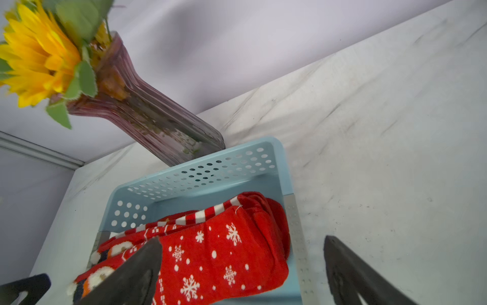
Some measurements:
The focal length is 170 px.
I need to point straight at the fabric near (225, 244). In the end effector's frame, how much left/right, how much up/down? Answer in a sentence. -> Shift 0.018 m to the left and 0.095 m down.
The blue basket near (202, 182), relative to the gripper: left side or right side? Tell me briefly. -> Left for the blue basket near (202, 182).
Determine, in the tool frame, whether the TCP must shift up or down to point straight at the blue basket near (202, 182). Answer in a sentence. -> Move down.
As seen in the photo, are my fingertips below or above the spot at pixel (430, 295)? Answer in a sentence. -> In the photo, the fingertips are above the spot at pixel (430, 295).
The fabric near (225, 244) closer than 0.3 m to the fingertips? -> Yep
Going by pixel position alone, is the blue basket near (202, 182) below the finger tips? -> Nope.
